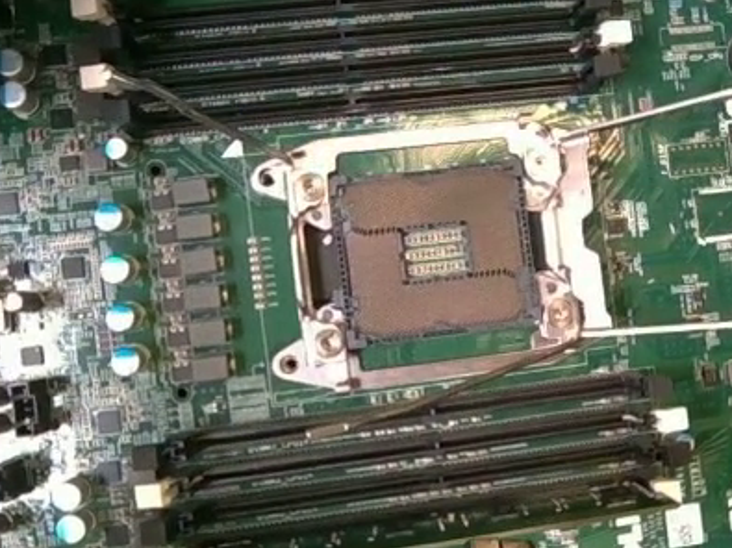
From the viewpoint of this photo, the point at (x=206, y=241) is 22.5 centimetres away.
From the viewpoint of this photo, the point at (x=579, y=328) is 21.8 centimetres away.
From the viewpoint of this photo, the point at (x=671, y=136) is 22.6 centimetres away.
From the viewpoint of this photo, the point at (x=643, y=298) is 22.5 centimetres away.
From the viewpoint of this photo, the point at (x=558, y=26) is 22.3 centimetres away.
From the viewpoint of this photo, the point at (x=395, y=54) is 22.6 centimetres away.
